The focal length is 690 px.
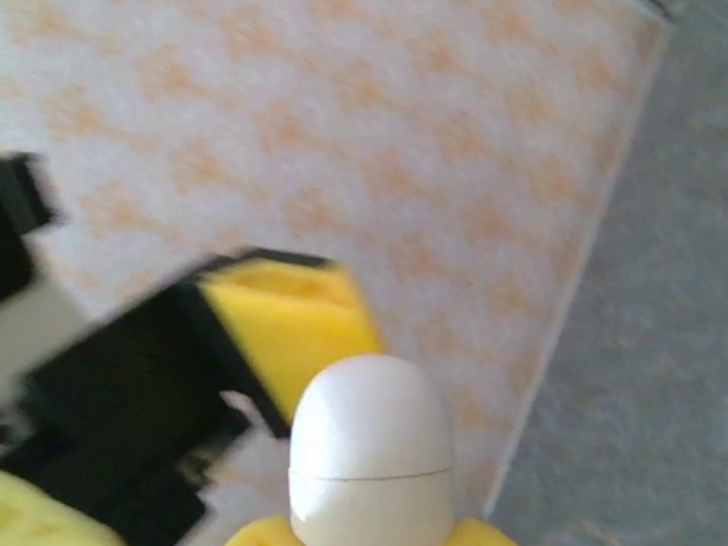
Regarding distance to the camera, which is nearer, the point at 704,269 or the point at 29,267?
the point at 29,267

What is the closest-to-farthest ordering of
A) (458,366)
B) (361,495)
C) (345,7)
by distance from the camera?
(361,495)
(345,7)
(458,366)

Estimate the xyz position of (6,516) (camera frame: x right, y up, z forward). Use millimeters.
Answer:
(-71, -48, 137)

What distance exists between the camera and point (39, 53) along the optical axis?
66.7cm

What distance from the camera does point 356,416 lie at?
0.09m

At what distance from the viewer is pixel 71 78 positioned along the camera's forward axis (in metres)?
0.68

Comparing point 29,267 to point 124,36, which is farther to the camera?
point 124,36

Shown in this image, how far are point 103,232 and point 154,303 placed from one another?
507 millimetres

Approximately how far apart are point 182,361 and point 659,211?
0.54 m

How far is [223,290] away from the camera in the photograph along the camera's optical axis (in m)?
0.20

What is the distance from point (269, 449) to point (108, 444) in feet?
1.83

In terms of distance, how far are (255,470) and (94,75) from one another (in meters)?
0.43

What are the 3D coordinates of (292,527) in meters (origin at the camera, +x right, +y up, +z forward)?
(-0.009, -0.033, 0.087)

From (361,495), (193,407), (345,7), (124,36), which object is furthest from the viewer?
(345,7)

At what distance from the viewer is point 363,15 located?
742mm

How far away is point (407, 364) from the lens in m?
0.09

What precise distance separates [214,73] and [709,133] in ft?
1.56

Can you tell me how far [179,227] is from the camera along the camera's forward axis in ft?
2.31

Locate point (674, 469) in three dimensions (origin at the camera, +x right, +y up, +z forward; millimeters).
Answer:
(233, -147, 499)

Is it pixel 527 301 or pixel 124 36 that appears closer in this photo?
pixel 124 36

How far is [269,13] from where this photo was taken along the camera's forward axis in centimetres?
71.8

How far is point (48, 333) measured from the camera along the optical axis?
0.21m

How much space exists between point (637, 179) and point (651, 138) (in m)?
0.04
